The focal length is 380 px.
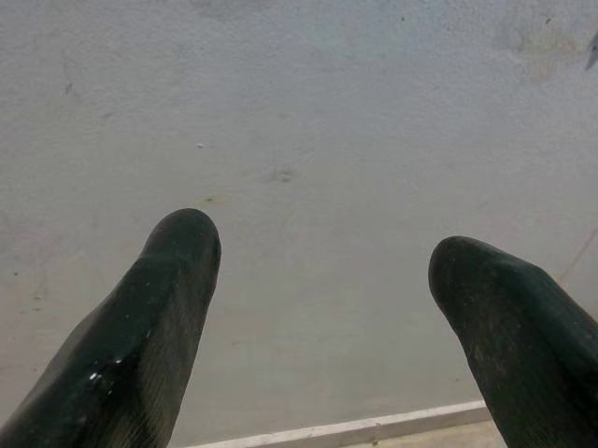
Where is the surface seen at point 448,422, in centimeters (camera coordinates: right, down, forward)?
(32.2, 43.5, 82.2)

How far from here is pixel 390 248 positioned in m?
0.46

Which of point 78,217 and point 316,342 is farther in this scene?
point 316,342

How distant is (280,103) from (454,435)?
0.84m

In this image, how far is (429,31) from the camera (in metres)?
0.32

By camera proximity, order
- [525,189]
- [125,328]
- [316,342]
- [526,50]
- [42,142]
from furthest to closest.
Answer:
[316,342] > [525,189] > [526,50] > [42,142] > [125,328]

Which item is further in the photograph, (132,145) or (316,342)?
(316,342)

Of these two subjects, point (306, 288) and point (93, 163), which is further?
point (306, 288)

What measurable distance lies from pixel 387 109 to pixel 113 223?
286 mm

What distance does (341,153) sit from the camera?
37.1 cm

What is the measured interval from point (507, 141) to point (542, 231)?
0.18m

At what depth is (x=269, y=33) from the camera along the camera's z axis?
292 millimetres

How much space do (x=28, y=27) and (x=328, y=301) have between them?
405 mm

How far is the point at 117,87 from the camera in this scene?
29.0 centimetres

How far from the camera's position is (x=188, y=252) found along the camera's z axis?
0.258ft

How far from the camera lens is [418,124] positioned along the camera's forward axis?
1.214 ft

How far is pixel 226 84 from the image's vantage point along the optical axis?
1.009 ft

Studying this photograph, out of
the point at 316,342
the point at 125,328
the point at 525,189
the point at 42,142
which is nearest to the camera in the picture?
the point at 125,328

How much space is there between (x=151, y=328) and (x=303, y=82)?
0.30m

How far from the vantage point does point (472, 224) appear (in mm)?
471

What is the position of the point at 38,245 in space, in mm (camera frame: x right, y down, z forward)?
(-257, 20, 360)

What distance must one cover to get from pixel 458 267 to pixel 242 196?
11.94 inches

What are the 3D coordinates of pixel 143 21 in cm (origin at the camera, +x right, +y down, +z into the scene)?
(-11.6, -14.9, 26.9)
